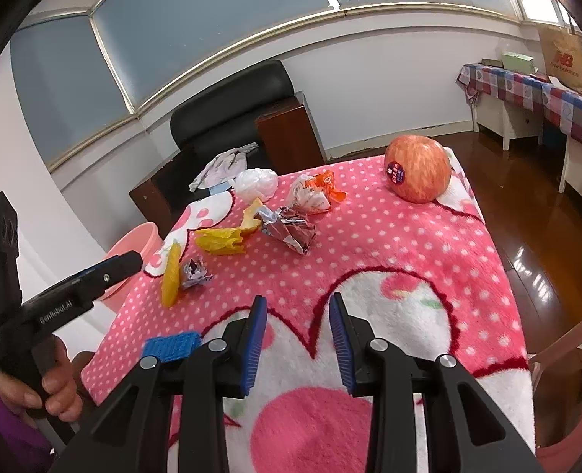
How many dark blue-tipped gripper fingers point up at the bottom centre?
Two
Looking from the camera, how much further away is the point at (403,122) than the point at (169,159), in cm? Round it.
25 centimeters.
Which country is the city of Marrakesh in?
Marrakesh is in Morocco.
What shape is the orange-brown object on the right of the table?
Roughly round
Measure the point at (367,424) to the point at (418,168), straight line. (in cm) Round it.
24 centimeters.
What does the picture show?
Black robot grippers reach over a table with a red and white patterned cover, on which several crumpled cloths and a round orange-brown object lie.
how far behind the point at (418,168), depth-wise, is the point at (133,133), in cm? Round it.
110 centimeters.
